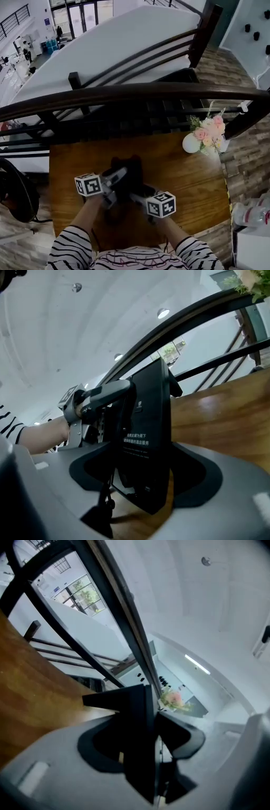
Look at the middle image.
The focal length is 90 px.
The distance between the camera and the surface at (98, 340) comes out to 4.1 m.
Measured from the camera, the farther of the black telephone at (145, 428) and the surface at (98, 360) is the surface at (98, 360).
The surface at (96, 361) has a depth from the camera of 5.1 m.
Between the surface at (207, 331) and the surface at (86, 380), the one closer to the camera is the surface at (207, 331).
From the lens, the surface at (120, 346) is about 5.3 m away.
